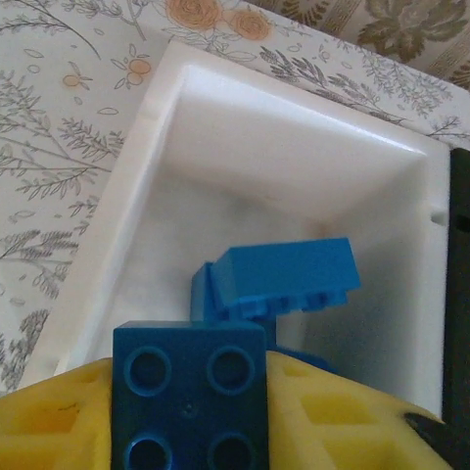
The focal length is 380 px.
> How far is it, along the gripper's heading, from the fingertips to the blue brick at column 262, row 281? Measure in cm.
4.4 centimeters
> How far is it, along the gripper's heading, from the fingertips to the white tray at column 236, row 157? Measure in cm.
11.3 centimeters
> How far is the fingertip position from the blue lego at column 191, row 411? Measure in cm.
1.9 centimeters
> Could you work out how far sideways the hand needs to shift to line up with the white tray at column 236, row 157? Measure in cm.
right 2.4 centimeters
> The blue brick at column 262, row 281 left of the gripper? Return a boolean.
false
